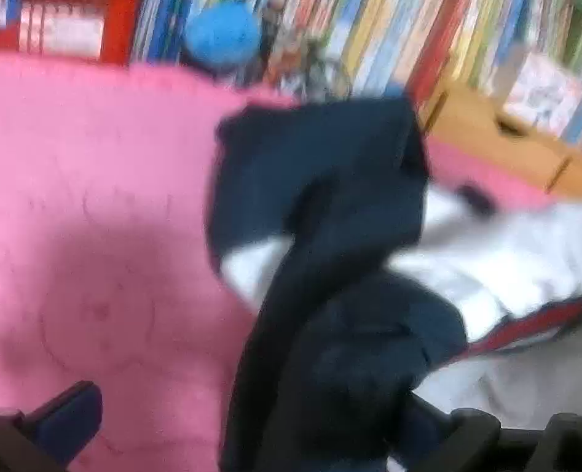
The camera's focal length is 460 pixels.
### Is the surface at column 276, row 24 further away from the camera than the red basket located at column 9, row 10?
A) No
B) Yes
B) Yes

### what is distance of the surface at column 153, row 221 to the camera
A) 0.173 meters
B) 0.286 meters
B) 0.286 meters

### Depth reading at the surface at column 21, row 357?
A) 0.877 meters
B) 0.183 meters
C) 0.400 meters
B) 0.183 meters

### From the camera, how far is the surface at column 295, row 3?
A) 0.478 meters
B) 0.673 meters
A) 0.478 meters

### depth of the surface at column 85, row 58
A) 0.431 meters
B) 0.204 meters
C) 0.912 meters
A) 0.431 meters

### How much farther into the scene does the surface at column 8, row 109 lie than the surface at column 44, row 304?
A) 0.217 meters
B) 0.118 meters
B) 0.118 meters

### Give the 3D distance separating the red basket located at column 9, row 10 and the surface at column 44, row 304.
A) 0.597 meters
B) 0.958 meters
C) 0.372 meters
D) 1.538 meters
C) 0.372 meters

